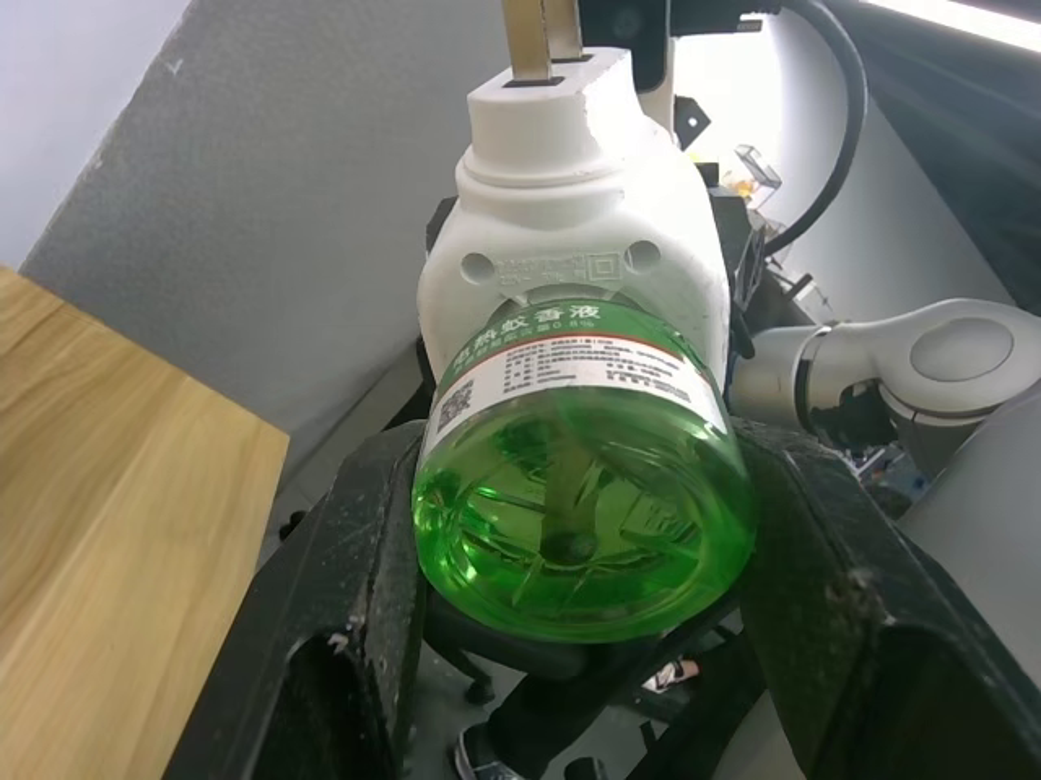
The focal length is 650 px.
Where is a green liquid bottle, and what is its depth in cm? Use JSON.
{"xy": [583, 491], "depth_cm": 7.7}
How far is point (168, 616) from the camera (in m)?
0.356
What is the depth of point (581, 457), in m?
0.075
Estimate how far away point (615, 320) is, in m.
0.085
